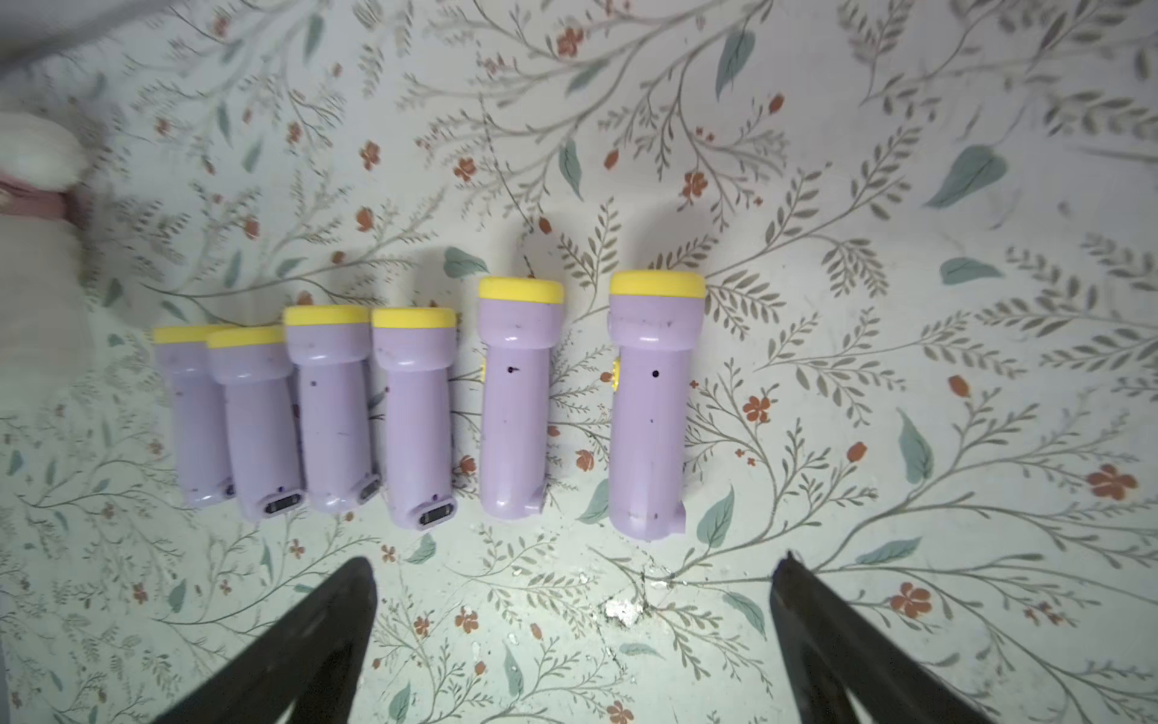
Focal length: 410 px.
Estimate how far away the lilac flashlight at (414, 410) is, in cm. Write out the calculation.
Physical size ≈ 11.6 cm
Edges: (414, 308), (414, 528)
Size in pixels = 528 − 308 = 220 px
Depth = focal length × physical size / size in pixels = 410 × 11.6 / 220 = 21.6 cm
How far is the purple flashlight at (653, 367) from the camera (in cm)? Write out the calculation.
Physical size ≈ 11.8 cm
Edges: (646, 539), (658, 270)
Size in pixels = √((658 − 646)² + (539 − 270)²) = 269 px
Depth = focal length × physical size / size in pixels = 410 × 11.8 / 269 = 18.0 cm
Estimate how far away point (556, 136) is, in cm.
23.5
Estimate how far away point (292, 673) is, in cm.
7.0
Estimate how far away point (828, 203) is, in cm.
19.7
